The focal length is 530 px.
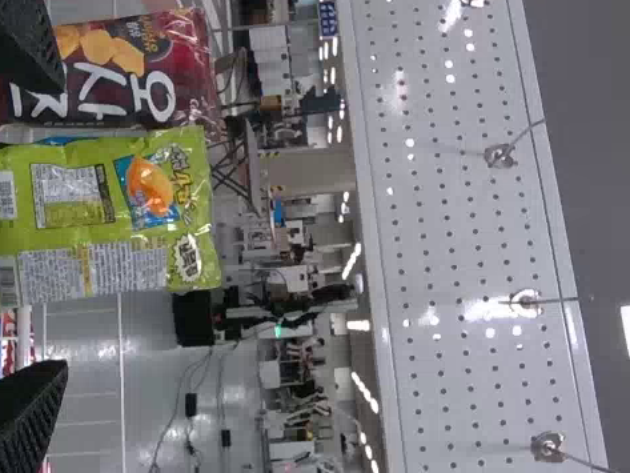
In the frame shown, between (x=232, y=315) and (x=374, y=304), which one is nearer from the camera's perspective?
(x=374, y=304)

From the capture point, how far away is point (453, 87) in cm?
54.1

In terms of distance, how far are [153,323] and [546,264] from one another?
3544 mm

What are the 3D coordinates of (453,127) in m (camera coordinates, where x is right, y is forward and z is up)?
(0.138, 0.534, 0.110)

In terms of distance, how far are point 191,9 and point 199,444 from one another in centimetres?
454.8

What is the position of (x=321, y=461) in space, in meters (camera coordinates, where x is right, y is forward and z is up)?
(0.075, 6.551, -2.790)

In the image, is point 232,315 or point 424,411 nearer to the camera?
point 424,411

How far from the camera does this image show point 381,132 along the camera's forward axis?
53.6 cm

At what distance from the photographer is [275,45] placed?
701.1 cm

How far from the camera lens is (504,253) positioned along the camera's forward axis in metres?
0.511

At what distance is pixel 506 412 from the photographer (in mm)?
490

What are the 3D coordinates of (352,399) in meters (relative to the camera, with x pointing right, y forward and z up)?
(0.459, 6.693, -2.048)

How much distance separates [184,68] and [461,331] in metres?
0.373

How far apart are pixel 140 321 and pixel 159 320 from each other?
1.069 feet

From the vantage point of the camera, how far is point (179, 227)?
19.80 inches

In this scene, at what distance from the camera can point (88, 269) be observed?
45.4 cm

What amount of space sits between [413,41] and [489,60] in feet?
0.260

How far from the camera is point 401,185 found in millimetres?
526

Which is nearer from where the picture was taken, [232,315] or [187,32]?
[187,32]

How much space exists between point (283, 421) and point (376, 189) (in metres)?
6.542

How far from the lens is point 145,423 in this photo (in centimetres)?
346.7
